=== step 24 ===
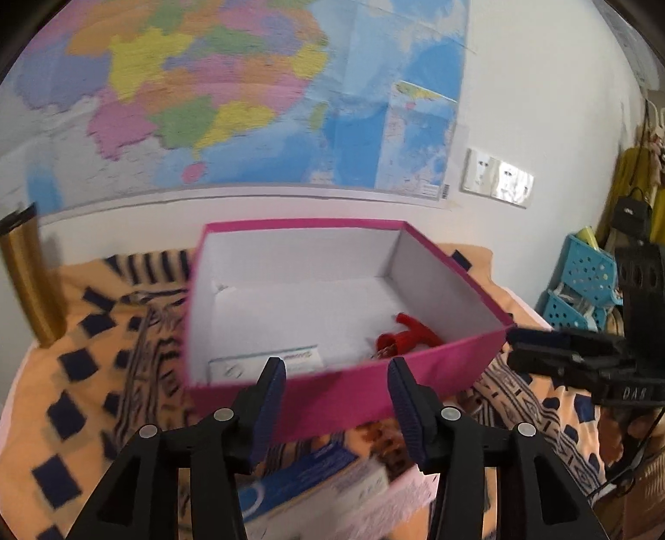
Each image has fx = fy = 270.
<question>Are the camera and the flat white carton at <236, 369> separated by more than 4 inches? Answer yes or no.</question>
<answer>yes</answer>
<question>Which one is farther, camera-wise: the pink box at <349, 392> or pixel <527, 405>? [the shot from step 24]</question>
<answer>pixel <527, 405></answer>
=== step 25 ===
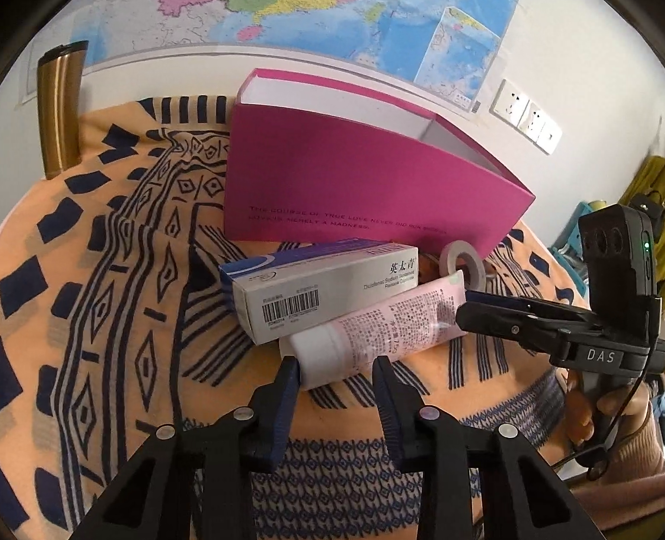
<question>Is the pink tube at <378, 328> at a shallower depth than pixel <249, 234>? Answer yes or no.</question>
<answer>yes</answer>
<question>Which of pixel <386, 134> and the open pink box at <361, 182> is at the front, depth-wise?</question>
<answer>pixel <386, 134></answer>
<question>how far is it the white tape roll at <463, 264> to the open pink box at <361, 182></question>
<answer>5.3 inches</answer>
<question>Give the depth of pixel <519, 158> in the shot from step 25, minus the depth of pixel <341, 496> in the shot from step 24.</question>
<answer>14.1 inches</answer>
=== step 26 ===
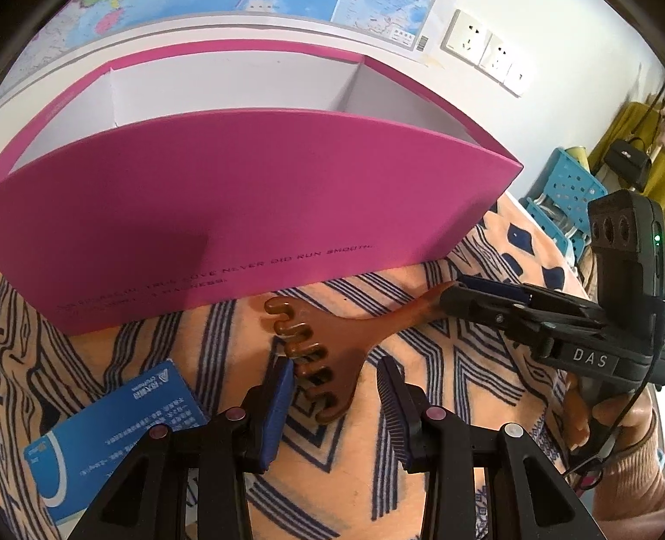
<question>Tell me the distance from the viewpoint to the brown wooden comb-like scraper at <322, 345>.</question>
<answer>4.9 inches</answer>
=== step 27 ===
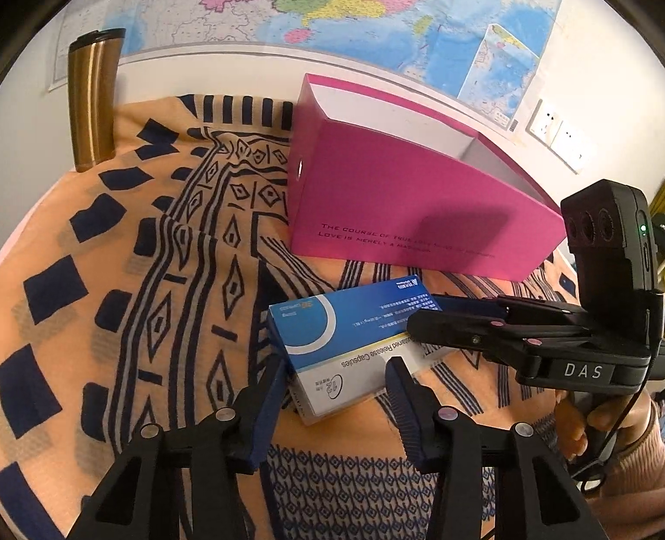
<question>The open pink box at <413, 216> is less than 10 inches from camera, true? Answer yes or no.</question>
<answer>yes</answer>
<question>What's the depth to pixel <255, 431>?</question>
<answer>2.7 inches</answer>
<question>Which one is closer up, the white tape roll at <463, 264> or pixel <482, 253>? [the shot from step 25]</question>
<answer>the white tape roll at <463, 264></answer>
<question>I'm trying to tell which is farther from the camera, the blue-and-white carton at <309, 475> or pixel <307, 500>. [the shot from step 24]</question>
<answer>the blue-and-white carton at <309, 475></answer>
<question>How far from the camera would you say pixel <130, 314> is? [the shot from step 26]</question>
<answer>4.3 inches</answer>
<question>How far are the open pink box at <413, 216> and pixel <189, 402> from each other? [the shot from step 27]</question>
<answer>7.2 inches</answer>
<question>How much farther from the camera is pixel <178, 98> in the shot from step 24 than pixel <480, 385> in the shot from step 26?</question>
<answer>4.5 inches</answer>
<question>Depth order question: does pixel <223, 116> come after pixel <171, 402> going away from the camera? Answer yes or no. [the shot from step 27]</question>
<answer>yes</answer>
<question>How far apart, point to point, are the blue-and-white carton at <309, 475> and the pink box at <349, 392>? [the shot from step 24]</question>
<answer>2.8 inches</answer>
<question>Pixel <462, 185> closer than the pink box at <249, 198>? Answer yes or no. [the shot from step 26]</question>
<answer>no</answer>
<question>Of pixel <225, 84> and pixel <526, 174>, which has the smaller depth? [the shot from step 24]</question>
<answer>pixel <225, 84></answer>
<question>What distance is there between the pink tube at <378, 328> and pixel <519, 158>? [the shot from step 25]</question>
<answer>24.4 inches</answer>
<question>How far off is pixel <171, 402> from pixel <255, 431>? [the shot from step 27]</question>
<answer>2.7 inches</answer>
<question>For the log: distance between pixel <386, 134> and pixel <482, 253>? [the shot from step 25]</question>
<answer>7.9 inches</answer>
